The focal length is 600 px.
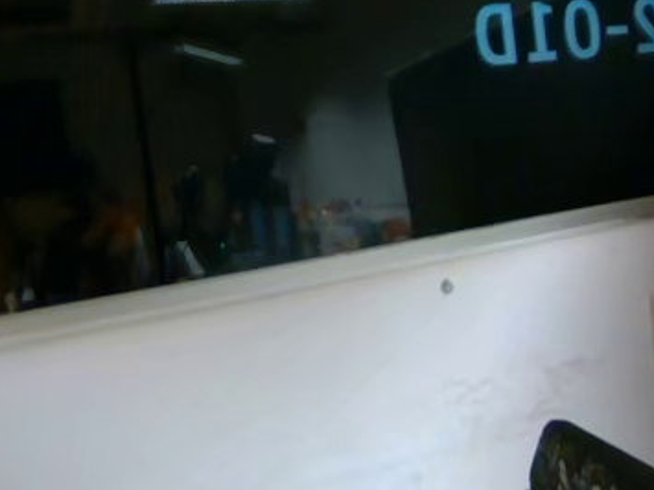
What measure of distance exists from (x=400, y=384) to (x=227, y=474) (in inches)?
9.47

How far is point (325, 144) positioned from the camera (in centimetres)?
78.0

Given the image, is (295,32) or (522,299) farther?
(522,299)

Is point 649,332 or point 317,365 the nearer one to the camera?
point 317,365

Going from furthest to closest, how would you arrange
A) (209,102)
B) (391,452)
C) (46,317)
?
1. (391,452)
2. (209,102)
3. (46,317)

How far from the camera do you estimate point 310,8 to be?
0.765 m

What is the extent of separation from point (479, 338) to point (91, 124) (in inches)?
22.04

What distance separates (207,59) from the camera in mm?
715

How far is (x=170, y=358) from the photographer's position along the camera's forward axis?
2.142ft

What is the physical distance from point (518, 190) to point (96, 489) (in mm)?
685

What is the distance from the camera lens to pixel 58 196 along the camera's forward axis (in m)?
0.654

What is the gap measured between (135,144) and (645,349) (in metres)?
0.781

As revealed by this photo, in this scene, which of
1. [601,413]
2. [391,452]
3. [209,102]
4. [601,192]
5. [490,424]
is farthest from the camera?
[601,192]

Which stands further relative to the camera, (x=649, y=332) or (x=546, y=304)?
(x=649, y=332)

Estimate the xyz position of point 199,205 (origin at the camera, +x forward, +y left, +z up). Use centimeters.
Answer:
(71.9, 15.6, 4.8)

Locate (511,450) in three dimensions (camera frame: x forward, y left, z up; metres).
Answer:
(0.843, -0.246, -0.277)

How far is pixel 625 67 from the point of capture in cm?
97.0

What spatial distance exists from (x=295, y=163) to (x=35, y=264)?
0.337 metres

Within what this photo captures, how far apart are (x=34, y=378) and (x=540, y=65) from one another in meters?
0.798

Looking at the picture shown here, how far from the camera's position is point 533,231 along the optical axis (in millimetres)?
866

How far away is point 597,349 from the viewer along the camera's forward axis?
2.939 ft

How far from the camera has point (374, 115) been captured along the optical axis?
0.807 metres

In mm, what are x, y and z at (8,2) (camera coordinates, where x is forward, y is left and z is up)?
(624, 356, 271)
